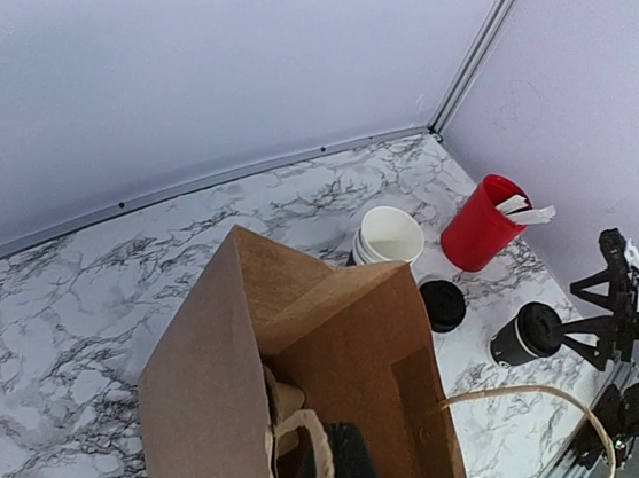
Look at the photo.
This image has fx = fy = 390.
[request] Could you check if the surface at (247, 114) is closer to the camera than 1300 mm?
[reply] Yep
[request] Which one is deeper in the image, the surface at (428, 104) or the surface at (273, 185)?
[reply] surface at (428, 104)
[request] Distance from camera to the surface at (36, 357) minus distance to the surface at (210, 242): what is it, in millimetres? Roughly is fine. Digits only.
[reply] -172
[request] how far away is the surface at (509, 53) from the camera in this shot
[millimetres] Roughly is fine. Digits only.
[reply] 710
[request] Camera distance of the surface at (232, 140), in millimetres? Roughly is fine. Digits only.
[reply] 642
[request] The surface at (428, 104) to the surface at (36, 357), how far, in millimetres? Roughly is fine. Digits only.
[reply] 931
